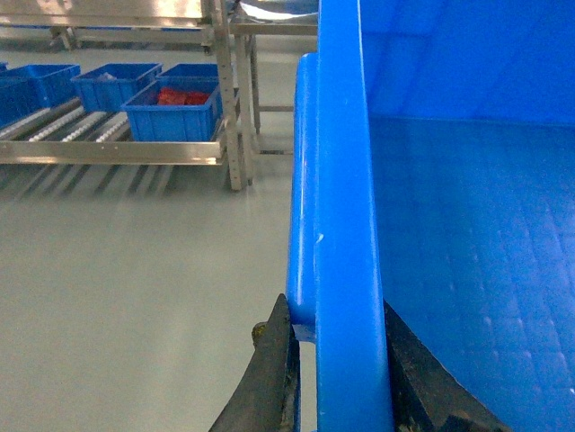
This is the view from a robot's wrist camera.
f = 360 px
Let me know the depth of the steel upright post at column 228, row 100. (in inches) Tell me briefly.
Approximately 57.5 inches.

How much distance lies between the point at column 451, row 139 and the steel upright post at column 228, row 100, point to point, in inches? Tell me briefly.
roughly 51.1 inches

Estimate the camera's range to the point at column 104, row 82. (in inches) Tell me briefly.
Approximately 68.5 inches.

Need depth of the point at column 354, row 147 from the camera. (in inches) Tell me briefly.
3.8 inches.

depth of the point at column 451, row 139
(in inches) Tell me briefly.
Roughly 11.9 inches from the viewpoint.

